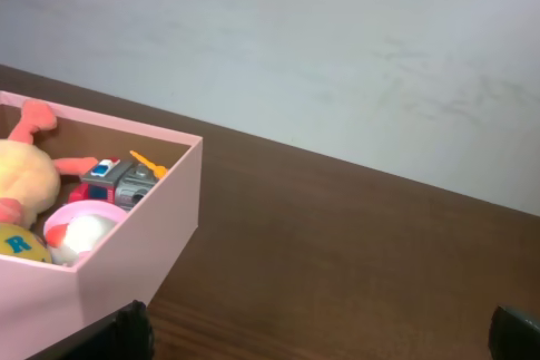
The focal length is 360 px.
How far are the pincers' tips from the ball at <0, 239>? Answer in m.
Something like 0.231 m.
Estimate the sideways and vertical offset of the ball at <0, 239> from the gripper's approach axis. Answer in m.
You'd move 0.197 m to the left and 0.046 m down.
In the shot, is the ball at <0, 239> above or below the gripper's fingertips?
In the shot, the ball at <0, 239> is above the gripper's fingertips.
